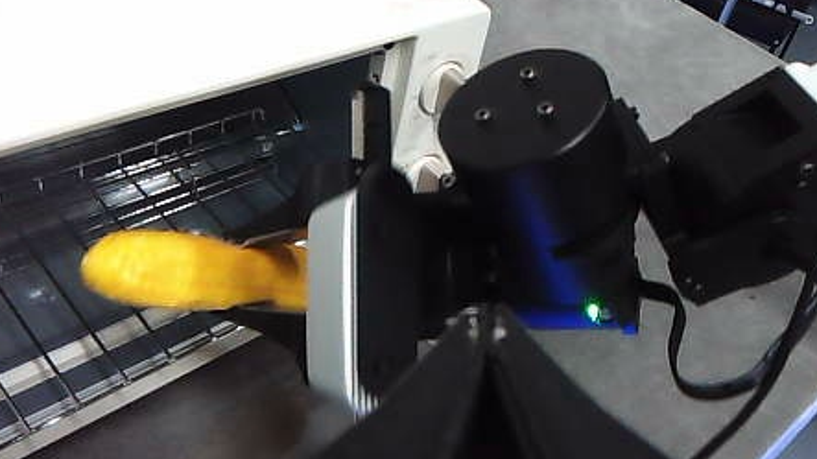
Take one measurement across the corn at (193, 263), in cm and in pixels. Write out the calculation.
Real span ≈ 2.8 cm
Edge pixels: (193, 233), (193, 310)
Span in pixels = 310 - 233 = 77 px
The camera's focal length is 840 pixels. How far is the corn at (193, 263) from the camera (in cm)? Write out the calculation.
Depth = focal length * real span / span in pixels = 840 * 2.8 / 77 = 30.5 cm
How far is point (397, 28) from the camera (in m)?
0.464
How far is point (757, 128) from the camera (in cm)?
31.8
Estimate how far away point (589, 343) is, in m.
0.594
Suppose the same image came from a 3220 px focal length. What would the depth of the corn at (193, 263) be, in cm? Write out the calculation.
Depth = focal length * real span / span in pixels = 3220 * 2.8 / 77 = 117.1 cm
